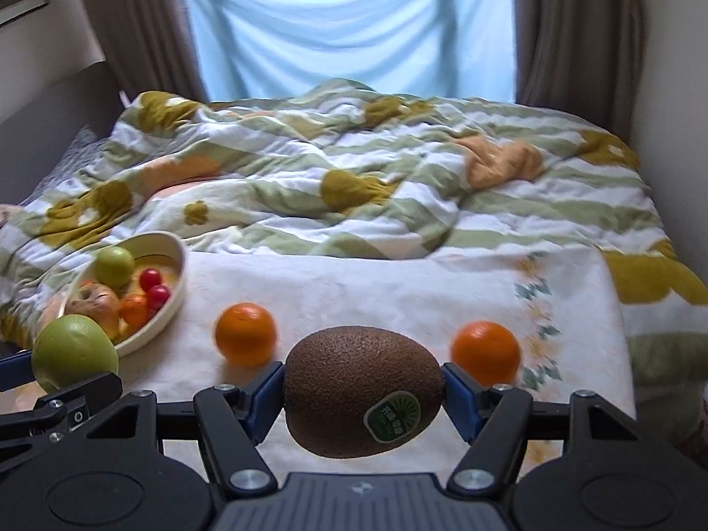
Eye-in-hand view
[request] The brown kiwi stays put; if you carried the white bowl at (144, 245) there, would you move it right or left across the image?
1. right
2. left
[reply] 1
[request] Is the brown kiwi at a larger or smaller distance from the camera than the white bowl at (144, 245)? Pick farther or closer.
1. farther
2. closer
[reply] 2
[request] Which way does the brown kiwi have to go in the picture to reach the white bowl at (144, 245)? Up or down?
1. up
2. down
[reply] 1
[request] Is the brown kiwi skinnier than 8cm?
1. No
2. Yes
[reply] 2
